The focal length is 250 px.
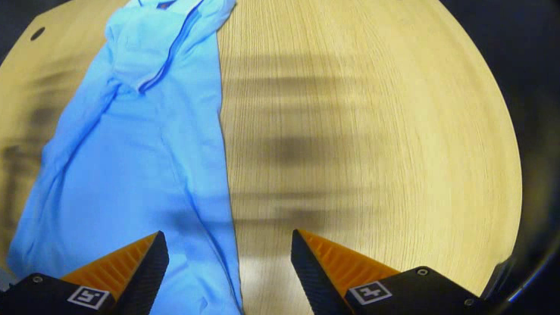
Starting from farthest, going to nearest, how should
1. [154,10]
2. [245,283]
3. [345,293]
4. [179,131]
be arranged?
[154,10] > [179,131] > [245,283] > [345,293]

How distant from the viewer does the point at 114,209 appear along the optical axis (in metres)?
0.197

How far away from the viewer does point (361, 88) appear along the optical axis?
0.866 feet

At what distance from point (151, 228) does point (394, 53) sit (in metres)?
0.381

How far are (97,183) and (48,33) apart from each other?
1.685 feet

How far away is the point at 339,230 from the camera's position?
0.701 feet

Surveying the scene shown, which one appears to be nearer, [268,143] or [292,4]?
[268,143]

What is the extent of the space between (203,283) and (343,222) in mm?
141

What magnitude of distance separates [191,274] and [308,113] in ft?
0.695

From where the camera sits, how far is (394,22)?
1.024 feet

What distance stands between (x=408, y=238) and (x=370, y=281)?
156 millimetres

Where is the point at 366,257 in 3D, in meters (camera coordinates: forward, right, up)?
(0.114, 0.048, -0.060)

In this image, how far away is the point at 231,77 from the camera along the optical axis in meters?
0.263

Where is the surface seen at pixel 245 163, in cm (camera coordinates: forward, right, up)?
(23.1, -3.2, -0.6)

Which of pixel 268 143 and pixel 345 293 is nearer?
pixel 345 293

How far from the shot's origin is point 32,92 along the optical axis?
0.823ft

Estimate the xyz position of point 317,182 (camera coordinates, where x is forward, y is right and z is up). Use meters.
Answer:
(0.228, 0.036, -0.027)

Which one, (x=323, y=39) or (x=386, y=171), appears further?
(x=323, y=39)

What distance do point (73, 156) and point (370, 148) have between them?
33.0 centimetres

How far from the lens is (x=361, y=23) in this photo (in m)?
0.305

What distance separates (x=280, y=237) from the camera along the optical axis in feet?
0.688

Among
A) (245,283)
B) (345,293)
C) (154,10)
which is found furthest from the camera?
(154,10)

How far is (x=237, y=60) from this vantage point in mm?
271
